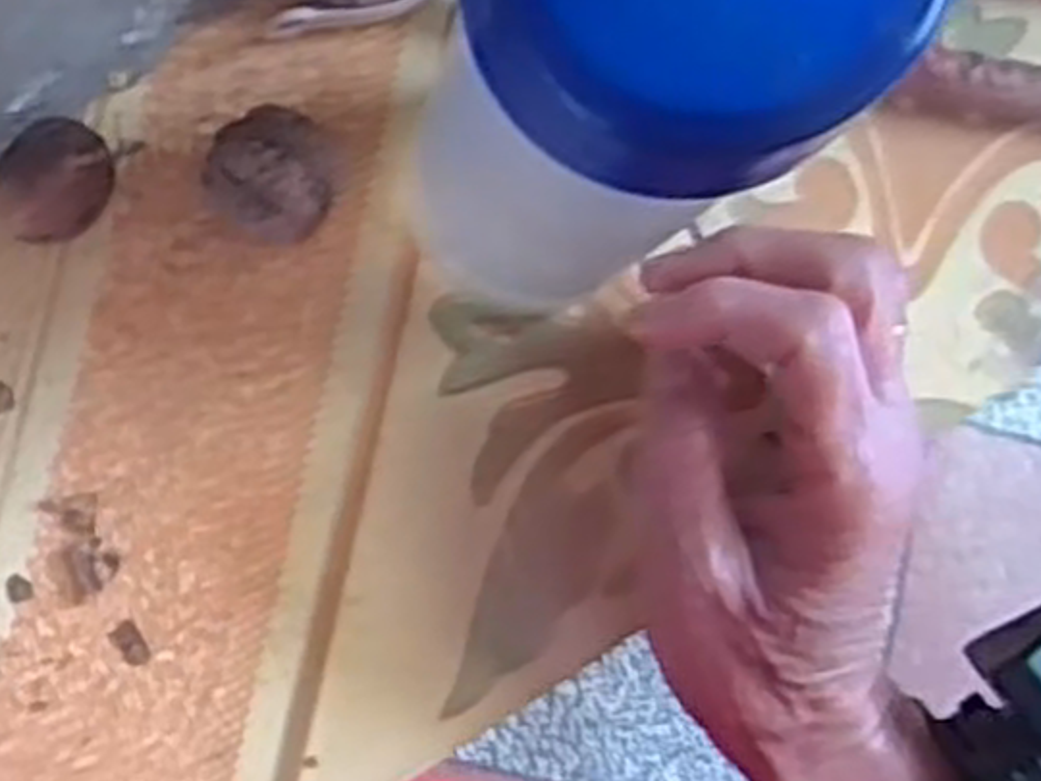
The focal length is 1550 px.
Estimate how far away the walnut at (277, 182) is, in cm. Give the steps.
Endpoints: (269, 104), (269, 243)
Real size ≈ 3.7 cm
Size in pixels = 243 - 104 = 139 px
Distance from the camera = focal length · real size / size in pixels = 1550 · 3.7 / 139 = 41.3 cm
